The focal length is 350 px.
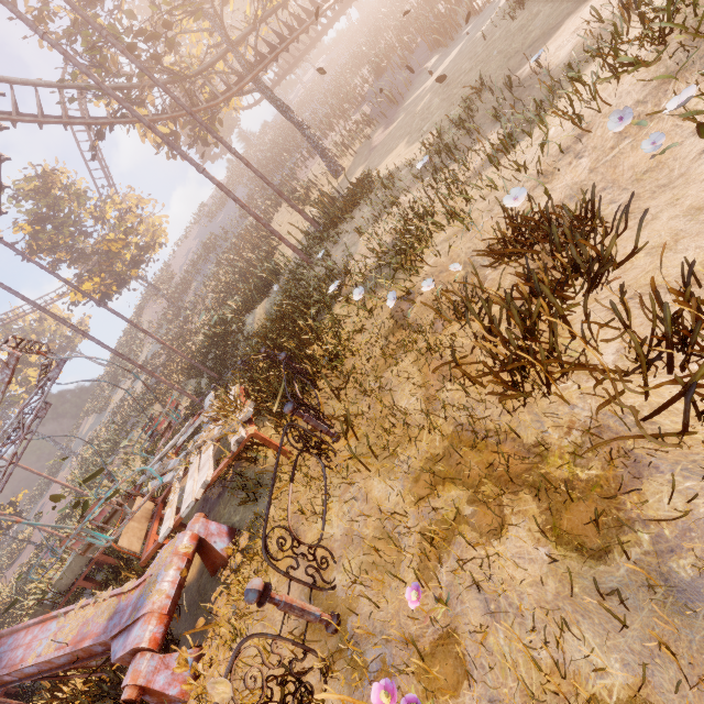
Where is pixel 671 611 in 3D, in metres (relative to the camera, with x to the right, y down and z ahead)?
(1.28, 1.04, 1.41)

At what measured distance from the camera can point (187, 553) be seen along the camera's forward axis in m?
4.27

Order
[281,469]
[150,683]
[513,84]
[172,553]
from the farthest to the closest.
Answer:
[513,84], [281,469], [172,553], [150,683]

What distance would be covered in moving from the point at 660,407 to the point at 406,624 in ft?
6.29

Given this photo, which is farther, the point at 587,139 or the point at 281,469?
the point at 281,469

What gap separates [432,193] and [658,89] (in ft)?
13.9

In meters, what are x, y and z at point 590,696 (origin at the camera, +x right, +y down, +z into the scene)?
(0.89, 1.29, 1.31)

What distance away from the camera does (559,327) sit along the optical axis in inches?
110

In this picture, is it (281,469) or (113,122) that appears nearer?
(281,469)

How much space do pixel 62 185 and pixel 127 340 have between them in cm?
3317

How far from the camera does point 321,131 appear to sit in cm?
3070

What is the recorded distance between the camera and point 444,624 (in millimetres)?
2049

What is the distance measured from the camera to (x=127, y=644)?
3594 mm

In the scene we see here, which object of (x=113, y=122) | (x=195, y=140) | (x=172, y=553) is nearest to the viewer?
(x=172, y=553)

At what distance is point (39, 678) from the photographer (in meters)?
4.74

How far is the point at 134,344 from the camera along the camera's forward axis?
5003 centimetres

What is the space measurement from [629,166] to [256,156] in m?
61.6

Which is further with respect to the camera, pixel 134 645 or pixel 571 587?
pixel 134 645

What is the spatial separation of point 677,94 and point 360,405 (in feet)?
14.1

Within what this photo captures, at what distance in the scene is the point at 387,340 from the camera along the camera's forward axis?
16.6 ft

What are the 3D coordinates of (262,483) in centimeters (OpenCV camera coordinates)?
(-136, 200, 535)

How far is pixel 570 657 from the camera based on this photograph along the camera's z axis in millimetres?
1554

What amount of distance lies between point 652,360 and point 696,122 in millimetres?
2301
